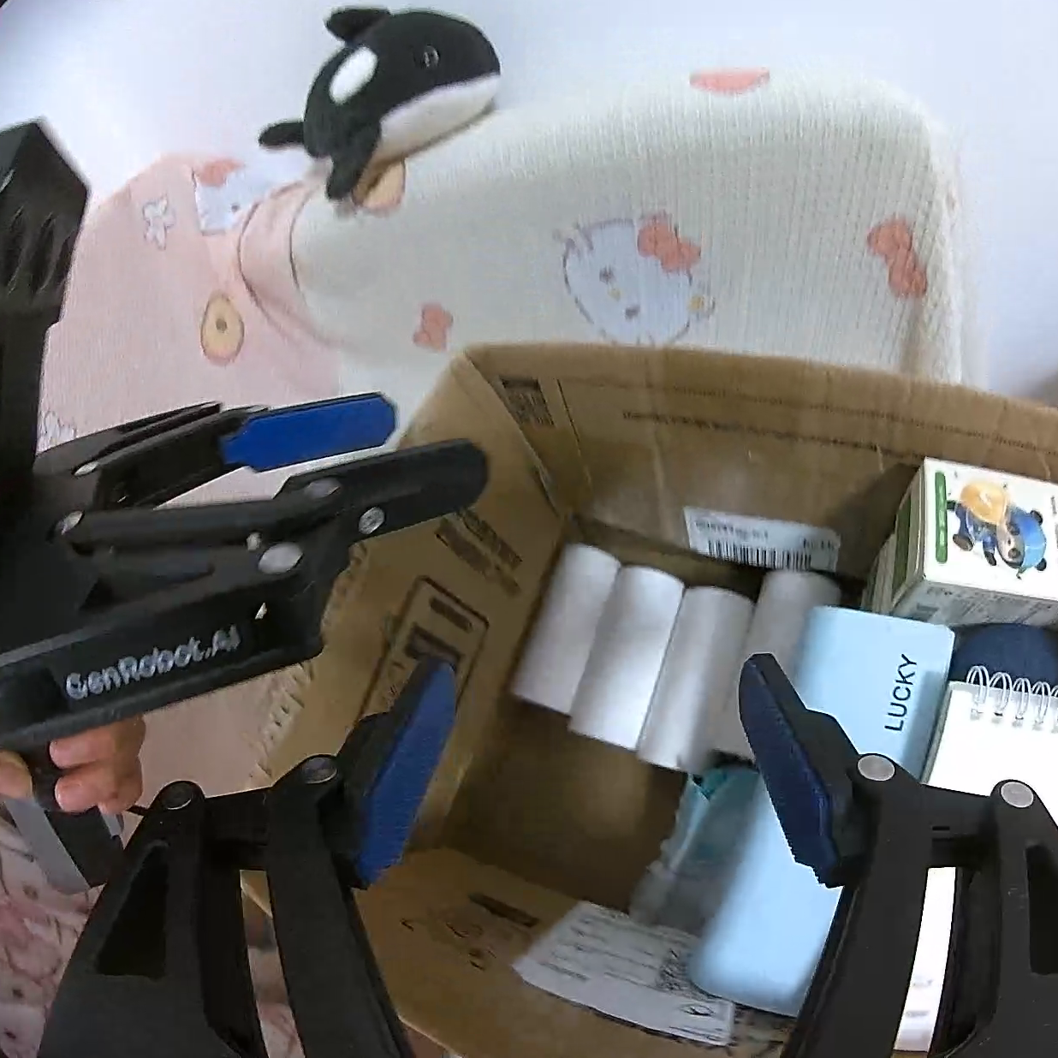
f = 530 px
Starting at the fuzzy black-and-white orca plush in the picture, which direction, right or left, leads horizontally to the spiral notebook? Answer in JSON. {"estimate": "right"}
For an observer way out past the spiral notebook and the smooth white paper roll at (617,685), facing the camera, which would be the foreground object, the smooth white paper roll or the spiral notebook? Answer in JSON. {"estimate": "the smooth white paper roll"}
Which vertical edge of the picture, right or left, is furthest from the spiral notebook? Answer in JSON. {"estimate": "left"}
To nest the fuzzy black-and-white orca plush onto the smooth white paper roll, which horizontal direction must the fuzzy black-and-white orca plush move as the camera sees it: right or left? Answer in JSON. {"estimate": "right"}
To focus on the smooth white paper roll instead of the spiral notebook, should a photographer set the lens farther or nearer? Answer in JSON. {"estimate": "farther"}
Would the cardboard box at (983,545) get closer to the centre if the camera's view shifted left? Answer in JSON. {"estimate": "no"}
